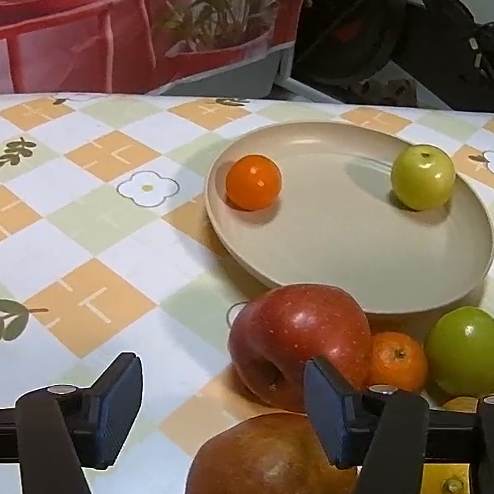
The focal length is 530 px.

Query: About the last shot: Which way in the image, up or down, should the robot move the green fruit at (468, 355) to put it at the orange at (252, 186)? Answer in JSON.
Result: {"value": "up"}
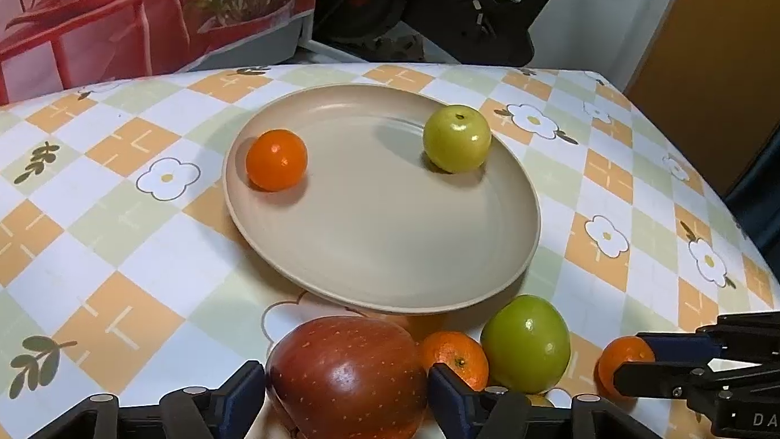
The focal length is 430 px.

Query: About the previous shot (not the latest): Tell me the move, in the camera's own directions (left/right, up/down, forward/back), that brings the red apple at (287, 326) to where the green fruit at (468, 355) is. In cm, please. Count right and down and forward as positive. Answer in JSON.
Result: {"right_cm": 9.4, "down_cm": 2.0, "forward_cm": 1.4}
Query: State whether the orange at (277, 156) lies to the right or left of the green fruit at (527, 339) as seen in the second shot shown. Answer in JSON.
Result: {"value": "left"}
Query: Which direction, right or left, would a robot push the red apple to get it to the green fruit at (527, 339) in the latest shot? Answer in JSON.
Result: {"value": "right"}
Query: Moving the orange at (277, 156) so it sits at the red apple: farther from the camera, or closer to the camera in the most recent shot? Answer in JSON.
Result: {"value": "closer"}
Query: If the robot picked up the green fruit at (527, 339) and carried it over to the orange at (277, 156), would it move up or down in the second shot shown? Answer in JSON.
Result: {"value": "up"}
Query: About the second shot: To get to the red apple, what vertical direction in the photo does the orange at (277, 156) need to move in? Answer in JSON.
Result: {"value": "down"}
